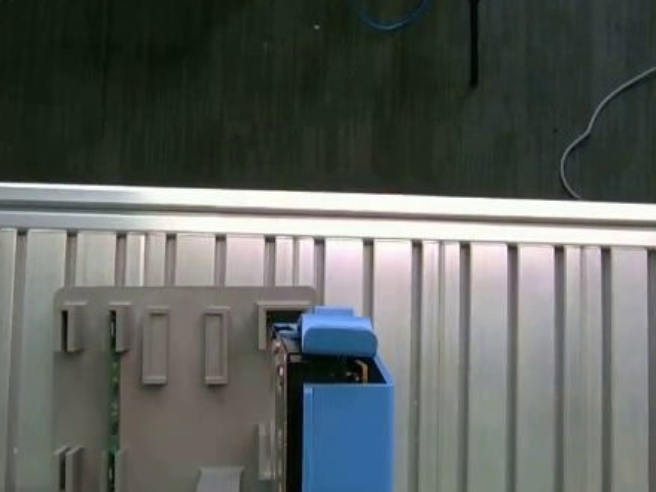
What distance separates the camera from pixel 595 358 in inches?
19.36

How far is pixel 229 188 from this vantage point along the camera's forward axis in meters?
1.288

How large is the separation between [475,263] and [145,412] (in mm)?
288

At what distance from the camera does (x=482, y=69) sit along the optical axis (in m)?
1.379

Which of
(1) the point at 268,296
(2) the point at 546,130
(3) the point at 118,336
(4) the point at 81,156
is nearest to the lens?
(3) the point at 118,336

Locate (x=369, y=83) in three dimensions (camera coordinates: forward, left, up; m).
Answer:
(1.345, -0.091, 0.362)

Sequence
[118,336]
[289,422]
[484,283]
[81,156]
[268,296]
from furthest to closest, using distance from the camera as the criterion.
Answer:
[81,156], [484,283], [268,296], [118,336], [289,422]

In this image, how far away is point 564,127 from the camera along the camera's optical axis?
54.56 inches

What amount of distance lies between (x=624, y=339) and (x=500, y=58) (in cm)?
103.3

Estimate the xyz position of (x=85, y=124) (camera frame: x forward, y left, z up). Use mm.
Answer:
(1269, 533, 268)

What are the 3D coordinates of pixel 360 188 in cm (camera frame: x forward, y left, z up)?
(131.8, -7.0, 12.7)

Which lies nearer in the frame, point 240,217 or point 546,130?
point 240,217

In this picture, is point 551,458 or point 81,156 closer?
point 551,458

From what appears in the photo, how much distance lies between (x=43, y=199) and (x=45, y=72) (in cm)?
97.3

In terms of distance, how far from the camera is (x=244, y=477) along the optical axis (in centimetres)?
43.9

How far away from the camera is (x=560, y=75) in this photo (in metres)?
1.399

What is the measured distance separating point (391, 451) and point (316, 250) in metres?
0.360

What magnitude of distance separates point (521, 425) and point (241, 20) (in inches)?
44.29

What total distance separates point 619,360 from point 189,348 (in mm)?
350

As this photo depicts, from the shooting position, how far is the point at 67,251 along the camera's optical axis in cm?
45.5

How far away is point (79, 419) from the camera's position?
432mm

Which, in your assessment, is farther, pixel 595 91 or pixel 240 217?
pixel 595 91

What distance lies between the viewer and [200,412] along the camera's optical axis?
1.454 ft
